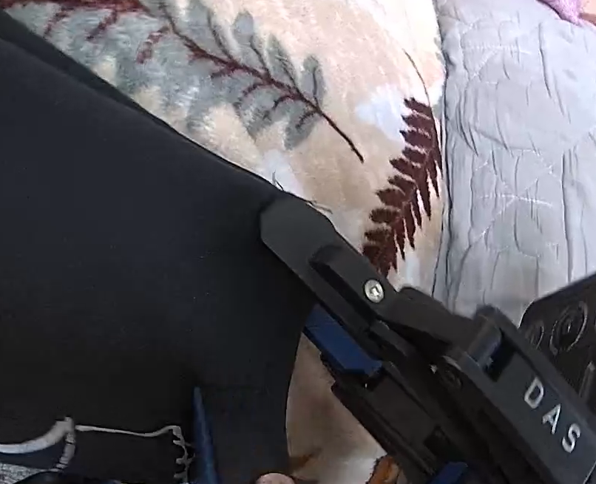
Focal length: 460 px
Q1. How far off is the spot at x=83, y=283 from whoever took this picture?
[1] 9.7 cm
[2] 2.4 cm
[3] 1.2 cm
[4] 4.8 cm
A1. [1]

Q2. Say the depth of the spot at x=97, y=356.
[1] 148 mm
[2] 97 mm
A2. [2]

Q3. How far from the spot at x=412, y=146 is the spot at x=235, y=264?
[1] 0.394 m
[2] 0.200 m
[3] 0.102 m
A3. [2]

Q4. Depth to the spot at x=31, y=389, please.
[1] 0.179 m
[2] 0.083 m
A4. [2]

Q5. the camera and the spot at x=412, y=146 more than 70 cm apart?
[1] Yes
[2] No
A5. [2]

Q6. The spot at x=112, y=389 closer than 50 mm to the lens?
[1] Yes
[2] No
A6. [2]

